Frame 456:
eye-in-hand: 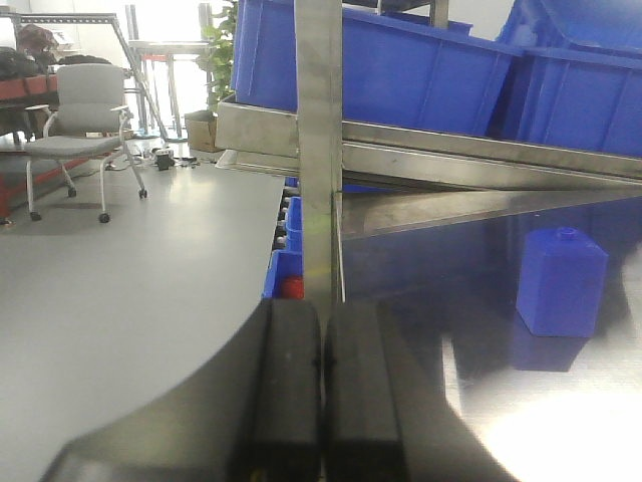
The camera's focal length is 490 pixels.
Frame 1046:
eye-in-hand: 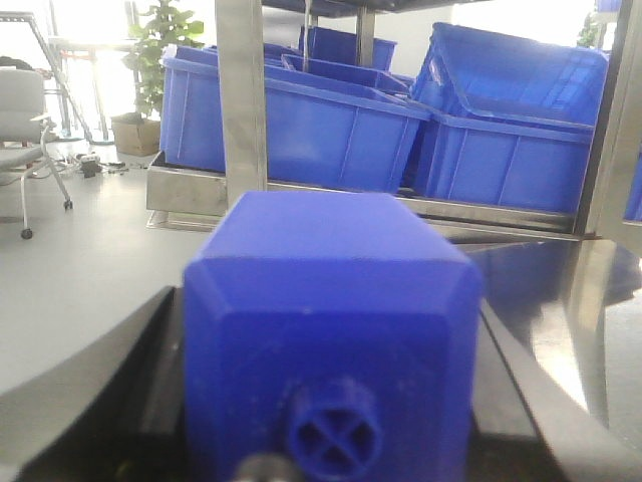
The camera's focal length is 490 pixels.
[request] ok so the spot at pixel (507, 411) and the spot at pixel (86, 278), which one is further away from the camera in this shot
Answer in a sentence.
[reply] It's the spot at pixel (86, 278).
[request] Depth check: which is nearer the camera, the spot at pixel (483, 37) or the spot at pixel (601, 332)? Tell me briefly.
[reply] The spot at pixel (601, 332), I think.
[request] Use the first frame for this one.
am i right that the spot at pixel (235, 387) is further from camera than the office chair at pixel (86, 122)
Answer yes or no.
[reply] no
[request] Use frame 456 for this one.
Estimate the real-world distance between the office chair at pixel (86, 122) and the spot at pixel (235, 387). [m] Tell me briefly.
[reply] Just about 2.969m.
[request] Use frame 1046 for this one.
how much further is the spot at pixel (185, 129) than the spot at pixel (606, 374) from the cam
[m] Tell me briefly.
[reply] Close to 0.266m.
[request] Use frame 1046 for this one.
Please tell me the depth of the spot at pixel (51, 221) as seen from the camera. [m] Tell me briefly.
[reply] Maybe 2.646m.
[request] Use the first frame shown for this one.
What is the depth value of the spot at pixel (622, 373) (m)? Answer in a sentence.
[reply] I'd say 0.336m.
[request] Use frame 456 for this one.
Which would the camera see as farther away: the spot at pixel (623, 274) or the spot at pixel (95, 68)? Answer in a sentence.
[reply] The spot at pixel (95, 68) lies farther out.
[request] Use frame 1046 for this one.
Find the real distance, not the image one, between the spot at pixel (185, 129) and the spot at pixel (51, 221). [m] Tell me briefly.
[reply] roughly 2.191m
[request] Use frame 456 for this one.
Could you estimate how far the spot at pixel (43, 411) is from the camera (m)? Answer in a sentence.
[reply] The depth is 1.252m.
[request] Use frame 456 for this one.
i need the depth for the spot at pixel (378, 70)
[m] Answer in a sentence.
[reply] It's roughly 0.788m from the lens.
